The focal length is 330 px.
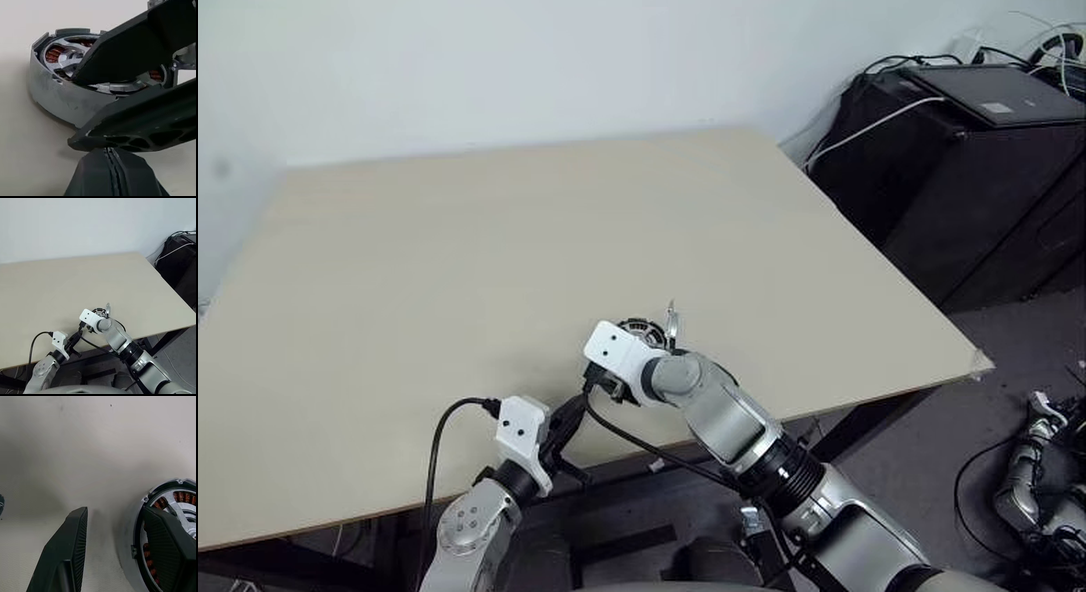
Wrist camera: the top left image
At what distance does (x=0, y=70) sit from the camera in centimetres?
21.4

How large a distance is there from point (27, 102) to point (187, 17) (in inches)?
3.89

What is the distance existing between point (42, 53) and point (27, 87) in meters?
0.03

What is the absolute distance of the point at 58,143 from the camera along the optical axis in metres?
0.17

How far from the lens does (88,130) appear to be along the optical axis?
140 mm

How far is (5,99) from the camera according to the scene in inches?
7.43

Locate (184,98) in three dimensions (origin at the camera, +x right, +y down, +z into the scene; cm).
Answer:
(3.0, 0.0, 11.7)

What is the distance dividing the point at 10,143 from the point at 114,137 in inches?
2.20

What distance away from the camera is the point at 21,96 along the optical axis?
0.20m

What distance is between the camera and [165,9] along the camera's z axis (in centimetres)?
14.8

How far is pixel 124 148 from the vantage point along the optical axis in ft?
0.45

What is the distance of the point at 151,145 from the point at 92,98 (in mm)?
49

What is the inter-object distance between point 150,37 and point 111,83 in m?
0.03

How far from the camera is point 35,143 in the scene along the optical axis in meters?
0.16

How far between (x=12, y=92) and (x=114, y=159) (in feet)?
0.43

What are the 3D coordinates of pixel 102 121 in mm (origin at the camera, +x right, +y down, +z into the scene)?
(2, 10, 135)

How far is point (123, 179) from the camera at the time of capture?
0.07 meters

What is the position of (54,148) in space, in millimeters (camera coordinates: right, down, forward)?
(-22, 26, 163)
